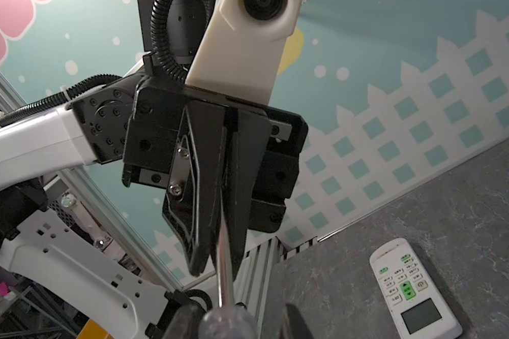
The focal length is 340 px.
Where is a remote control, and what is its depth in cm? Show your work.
Position in the image: (427, 324)
Edges: (389, 310), (433, 282)
Size in the image = sqrt((433 - 389)^2 + (310 - 282)^2) = 52 px
True size ≈ 5.4 cm
Distance from the camera = focal length * true size / size in the image = 340 * 5.4 / 52 = 35.3 cm
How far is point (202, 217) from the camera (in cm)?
13.0
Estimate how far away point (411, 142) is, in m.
0.594
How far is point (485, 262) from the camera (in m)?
0.363
